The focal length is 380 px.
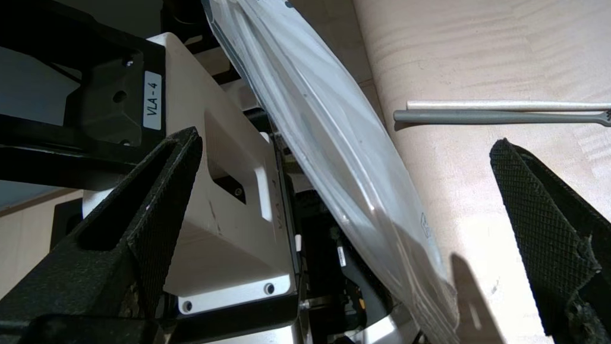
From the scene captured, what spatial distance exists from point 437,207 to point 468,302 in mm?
70

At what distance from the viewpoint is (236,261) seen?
1.066 feet

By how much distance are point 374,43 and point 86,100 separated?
0.256 m

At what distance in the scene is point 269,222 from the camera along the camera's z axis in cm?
38.5

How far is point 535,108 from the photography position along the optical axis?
0.955 feet

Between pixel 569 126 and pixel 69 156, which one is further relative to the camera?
pixel 569 126

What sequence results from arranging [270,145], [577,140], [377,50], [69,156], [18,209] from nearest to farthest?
1. [69,156]
2. [577,140]
3. [377,50]
4. [270,145]
5. [18,209]

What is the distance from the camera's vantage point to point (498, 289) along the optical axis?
26.4 centimetres

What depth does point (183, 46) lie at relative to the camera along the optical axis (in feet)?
0.919

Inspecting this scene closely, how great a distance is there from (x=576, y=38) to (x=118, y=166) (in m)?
0.349

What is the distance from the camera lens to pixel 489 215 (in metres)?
0.281

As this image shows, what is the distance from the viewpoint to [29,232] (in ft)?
4.535

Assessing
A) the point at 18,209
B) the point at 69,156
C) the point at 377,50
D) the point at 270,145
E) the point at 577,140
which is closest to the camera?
the point at 69,156

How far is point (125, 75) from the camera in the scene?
0.230 metres

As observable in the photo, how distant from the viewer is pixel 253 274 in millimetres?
376

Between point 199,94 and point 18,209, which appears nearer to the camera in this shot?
point 199,94

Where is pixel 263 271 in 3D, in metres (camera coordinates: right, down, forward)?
(-0.041, 0.094, 0.373)

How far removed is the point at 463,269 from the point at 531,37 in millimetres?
202

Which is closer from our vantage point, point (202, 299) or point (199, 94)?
point (199, 94)

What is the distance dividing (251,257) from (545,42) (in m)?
0.301

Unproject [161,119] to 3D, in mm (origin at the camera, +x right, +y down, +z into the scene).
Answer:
(-85, -31, 228)

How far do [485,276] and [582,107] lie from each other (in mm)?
147

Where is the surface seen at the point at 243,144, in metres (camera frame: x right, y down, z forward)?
(-0.060, -0.027, 0.372)
